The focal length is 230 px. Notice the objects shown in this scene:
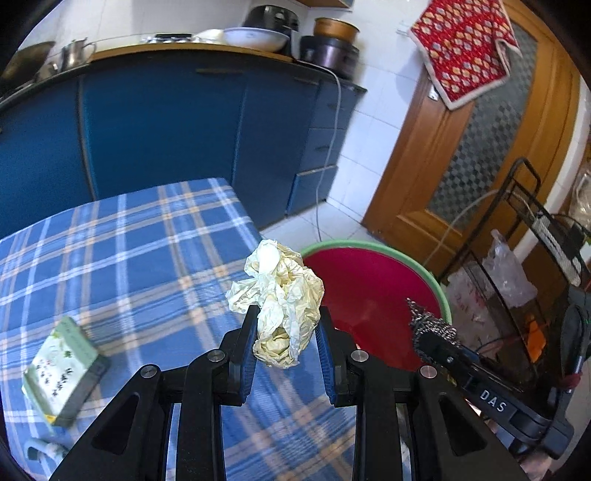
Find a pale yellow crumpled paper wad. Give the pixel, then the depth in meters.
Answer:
[280, 292], 0.110 meters

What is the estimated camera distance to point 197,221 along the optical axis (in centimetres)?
27.1

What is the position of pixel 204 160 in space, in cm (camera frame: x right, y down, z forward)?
(-26.0, -28.2, 61.9)

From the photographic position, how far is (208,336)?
6.79 inches

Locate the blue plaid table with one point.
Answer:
(129, 259)

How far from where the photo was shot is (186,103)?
448mm

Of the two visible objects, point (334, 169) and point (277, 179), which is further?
point (334, 169)

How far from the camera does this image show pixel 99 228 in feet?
0.736

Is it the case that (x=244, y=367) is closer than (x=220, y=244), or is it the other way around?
(x=244, y=367)

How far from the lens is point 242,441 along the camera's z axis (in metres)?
0.118

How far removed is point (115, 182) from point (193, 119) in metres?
0.263

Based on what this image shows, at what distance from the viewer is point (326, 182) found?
52.12 inches

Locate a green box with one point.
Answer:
[63,366]

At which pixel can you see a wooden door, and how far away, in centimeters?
[461, 156], 79.1 centimeters

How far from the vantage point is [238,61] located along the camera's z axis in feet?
1.501

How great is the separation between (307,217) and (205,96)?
3.048 ft

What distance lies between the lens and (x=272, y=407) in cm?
14.2

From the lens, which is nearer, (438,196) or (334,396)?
(334,396)

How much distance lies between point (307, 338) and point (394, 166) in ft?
3.857

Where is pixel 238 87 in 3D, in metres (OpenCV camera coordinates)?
(-0.150, -0.484, 0.526)

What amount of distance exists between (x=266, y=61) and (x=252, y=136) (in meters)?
0.271
